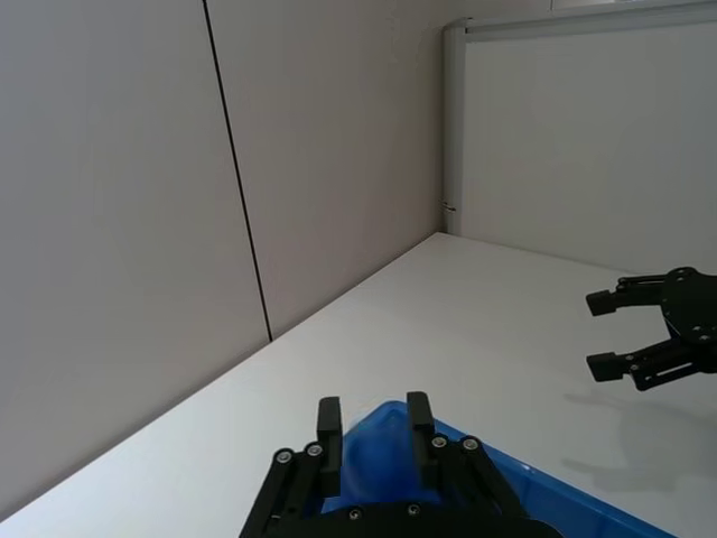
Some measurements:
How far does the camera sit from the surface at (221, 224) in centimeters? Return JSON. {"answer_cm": 47.2}
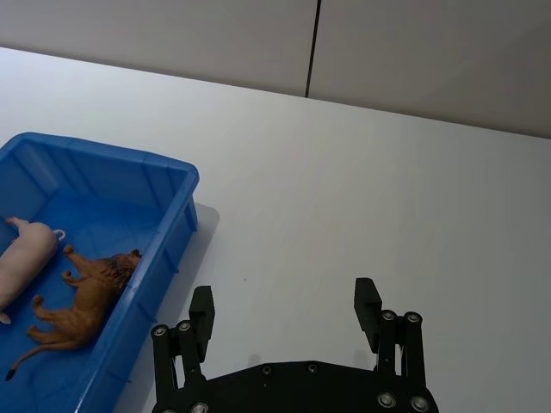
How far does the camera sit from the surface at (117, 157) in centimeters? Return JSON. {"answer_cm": 30.2}
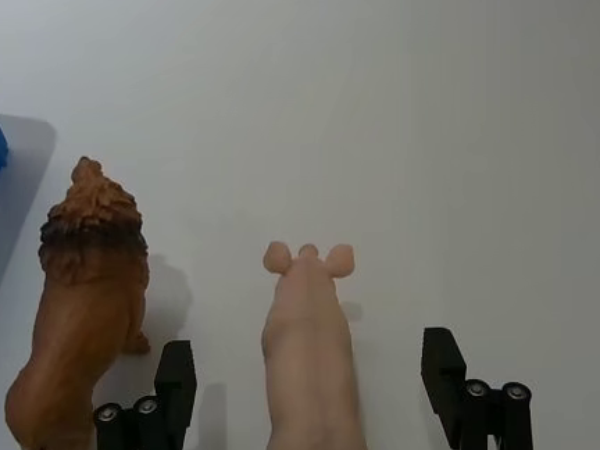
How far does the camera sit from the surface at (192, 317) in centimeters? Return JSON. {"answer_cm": 22.0}
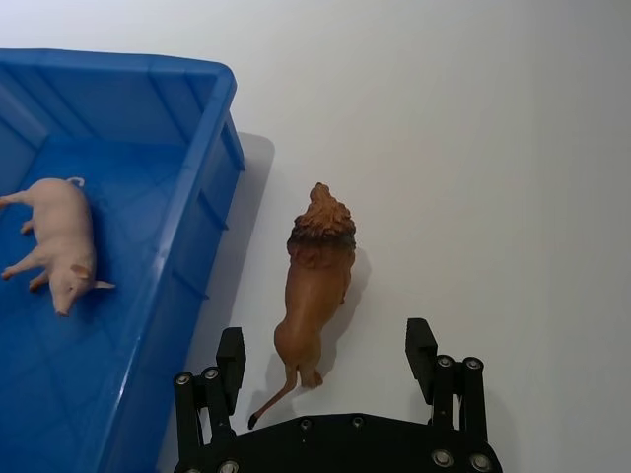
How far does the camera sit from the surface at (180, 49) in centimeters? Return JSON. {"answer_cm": 33.6}
